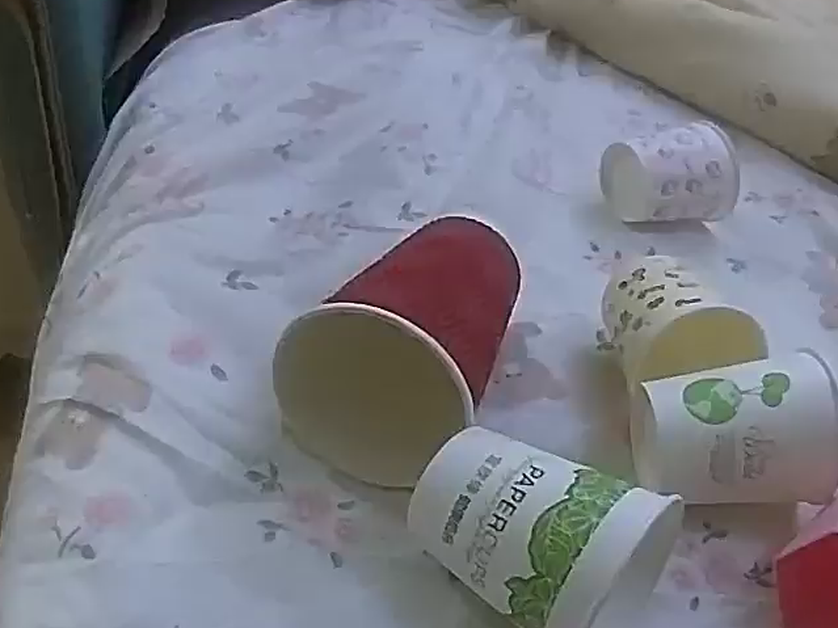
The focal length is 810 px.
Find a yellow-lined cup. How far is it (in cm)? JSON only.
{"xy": [673, 315], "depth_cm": 33.6}
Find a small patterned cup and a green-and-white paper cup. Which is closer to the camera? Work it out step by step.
Small patterned cup: at (666, 176), depth ≈ 46.2 cm
Green-and-white paper cup: at (540, 544), depth ≈ 25.6 cm
Comparison: 25.6 < 46.2
Answer: green-and-white paper cup
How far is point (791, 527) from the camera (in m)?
0.337
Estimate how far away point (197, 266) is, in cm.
40.1
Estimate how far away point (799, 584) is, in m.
0.292
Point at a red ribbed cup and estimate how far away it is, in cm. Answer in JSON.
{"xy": [401, 370], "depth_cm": 29.9}
